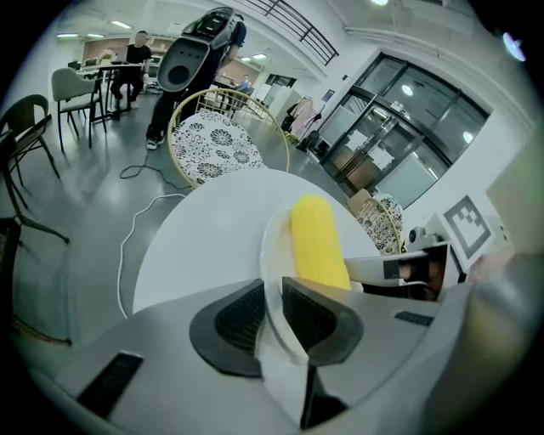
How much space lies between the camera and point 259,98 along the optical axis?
13.726ft

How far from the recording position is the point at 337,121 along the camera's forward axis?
3.202 m

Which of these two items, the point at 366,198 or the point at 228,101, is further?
the point at 366,198

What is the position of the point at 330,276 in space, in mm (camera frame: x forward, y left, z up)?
(119, -58, -62)

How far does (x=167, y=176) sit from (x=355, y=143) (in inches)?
164.06

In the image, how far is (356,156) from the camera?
3.003 meters

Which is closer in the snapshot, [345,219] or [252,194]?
[252,194]

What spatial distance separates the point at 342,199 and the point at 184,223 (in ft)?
10.987

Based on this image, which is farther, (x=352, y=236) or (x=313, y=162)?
(x=313, y=162)

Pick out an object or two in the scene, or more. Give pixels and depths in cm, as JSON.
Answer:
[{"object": "corn", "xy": [316, 243], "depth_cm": 13.2}]

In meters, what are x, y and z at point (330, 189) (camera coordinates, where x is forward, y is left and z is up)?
(2.838, -1.319, 0.620)

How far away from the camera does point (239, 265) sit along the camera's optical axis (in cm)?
11.6

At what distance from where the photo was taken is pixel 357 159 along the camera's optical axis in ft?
9.846

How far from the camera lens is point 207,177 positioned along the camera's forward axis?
39.1cm

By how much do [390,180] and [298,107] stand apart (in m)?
3.310

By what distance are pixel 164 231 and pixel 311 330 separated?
137mm

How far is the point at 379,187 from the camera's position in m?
2.693

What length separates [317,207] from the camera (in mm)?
146
